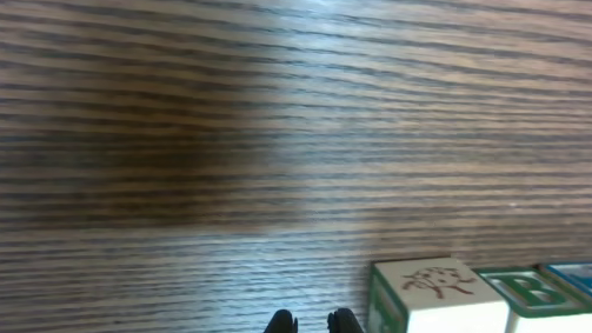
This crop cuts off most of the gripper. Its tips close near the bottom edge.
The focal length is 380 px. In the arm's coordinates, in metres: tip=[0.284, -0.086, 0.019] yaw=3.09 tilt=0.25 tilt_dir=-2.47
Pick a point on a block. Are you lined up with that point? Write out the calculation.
Block: pixel (438, 311)
Going straight down, the gripper lands at: (287, 271)
Error right in the picture ≈ 0.038 m
Error up in the picture ≈ -0.002 m
Picture right, in the arm's axes = (cos(yaw), sin(yaw)) = (cos(3.09), sin(3.09)) = (-0.999, 0.052)
Picture up, in the arm's axes = (-sin(yaw), cos(yaw)) = (-0.052, -0.999)
Move = error right × picture right + error up × picture up = 0.038 × (-0.999, 0.052) + (-0.002) × (-0.052, -0.999) = (-0.038, 0.004) m
New position = tip + move = (0.284, -0.086) + (-0.038, 0.004) = (0.246, -0.082) m
Length of the move = √((-0.038)² + 0.004²) = 0.038 m
Lined up (within 0.02 m)? 0.038 ≥ 0.02, so no
